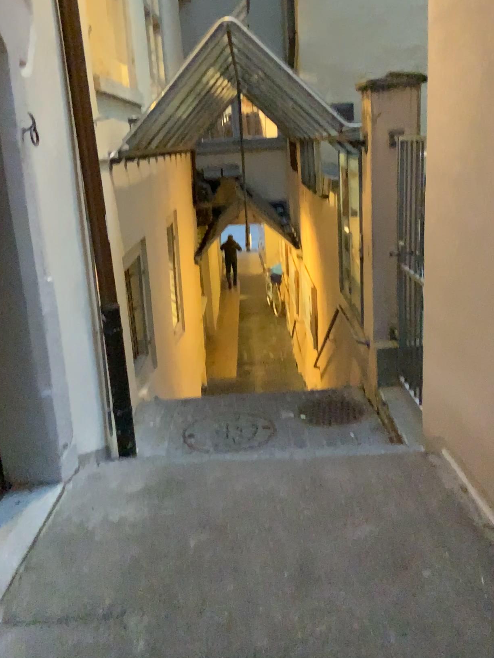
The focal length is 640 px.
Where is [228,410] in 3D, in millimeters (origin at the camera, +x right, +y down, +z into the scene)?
(-142, 618, 4882)

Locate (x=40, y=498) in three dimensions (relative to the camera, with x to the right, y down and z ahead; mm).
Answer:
(-858, 705, 2714)

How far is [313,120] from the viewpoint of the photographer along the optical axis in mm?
4672

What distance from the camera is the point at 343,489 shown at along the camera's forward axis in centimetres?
266

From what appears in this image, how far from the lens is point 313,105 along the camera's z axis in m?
4.64

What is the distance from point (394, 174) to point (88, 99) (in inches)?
78.8

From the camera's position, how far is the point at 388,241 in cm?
436

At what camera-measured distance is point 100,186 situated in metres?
3.59

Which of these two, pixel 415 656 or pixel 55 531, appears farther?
pixel 55 531

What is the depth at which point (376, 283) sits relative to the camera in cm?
460

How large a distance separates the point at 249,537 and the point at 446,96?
73.9 inches

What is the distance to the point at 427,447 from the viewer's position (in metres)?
3.22

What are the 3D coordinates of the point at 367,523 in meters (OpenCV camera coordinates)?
(0.45, 0.72, 2.41)

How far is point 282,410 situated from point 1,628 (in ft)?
9.94

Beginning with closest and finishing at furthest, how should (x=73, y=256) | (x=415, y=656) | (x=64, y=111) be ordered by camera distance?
1. (x=415, y=656)
2. (x=64, y=111)
3. (x=73, y=256)

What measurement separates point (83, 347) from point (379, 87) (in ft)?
8.21

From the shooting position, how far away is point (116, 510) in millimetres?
2608

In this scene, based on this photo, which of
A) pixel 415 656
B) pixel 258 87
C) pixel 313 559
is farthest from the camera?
pixel 258 87

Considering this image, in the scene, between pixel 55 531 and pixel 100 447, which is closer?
pixel 55 531

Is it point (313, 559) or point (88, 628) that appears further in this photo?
point (313, 559)

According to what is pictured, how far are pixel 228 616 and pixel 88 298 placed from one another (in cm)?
217

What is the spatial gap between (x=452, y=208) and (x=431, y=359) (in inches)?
29.8

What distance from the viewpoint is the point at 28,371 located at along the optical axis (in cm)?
271
